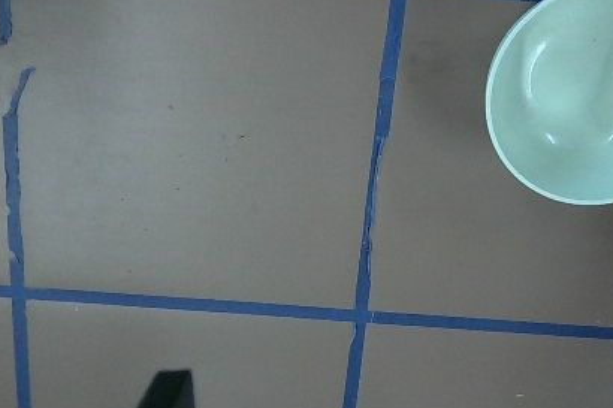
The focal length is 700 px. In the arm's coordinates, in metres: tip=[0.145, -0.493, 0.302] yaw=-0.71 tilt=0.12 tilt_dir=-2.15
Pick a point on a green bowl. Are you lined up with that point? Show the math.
Green bowl: pixel (604, 78)
Spot straight below the gripper: (360, 111)
Error right in the image ≈ 0.159 m
Error up in the image ≈ 0.019 m
Image right, in the arm's axes = (cos(yaw), sin(yaw)) = (cos(-0.71), sin(-0.71)) = (0.758, -0.652)
Image up, in the arm's axes = (-sin(yaw), cos(yaw)) = (0.652, 0.758)
Move = error right × image right + error up × image up = 0.159 × (0.758, -0.652) + 0.019 × (0.652, 0.758) = (0.133, -0.089) m
Target = tip + move = (0.145, -0.493) + (0.133, -0.089) = (0.278, -0.582) m
Length of the move = √(0.133² + (-0.089)²) = 0.160 m
Lined up (within 0.02 m)? 0.160 ≥ 0.02, so no
